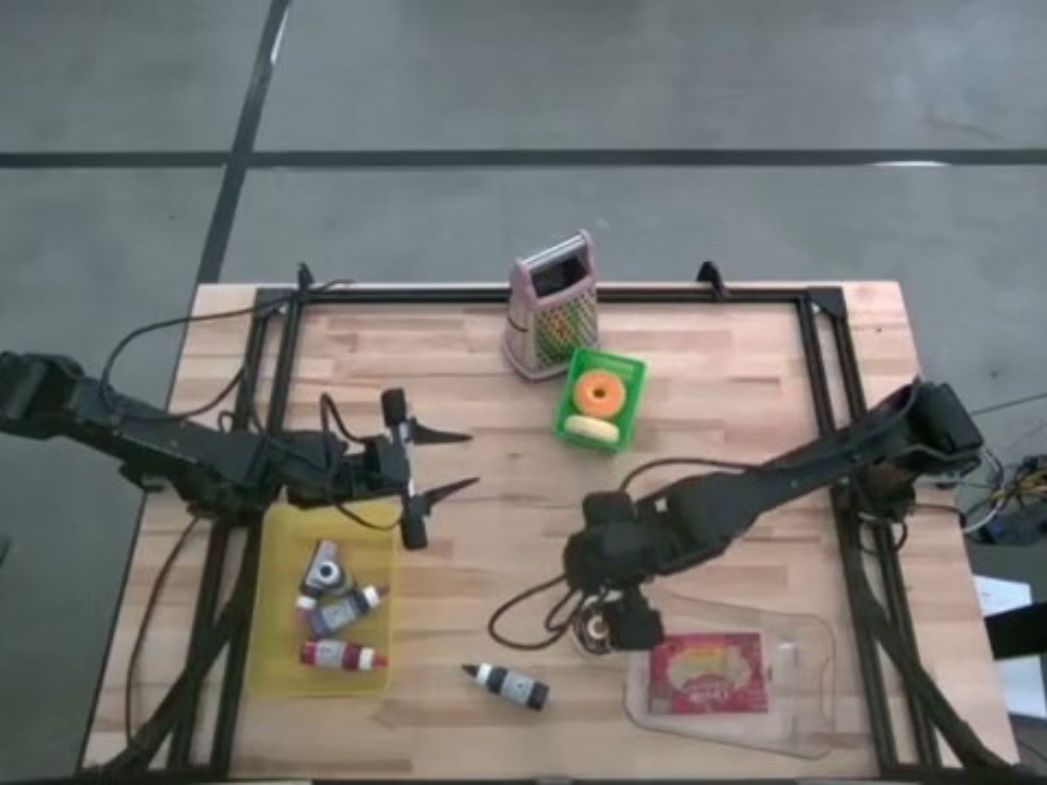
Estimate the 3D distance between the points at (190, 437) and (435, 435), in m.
0.264
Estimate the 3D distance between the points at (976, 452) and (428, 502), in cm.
56.0
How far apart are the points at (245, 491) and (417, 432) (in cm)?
19.8
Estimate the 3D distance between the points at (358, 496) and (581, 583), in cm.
26.6
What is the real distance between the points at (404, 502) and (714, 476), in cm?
35.6
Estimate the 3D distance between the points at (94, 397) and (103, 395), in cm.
0.8
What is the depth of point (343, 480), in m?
0.780
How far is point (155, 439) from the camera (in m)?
0.727
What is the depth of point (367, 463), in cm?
77.4
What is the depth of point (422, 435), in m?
0.809
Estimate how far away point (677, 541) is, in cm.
72.4
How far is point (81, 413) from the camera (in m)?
0.692
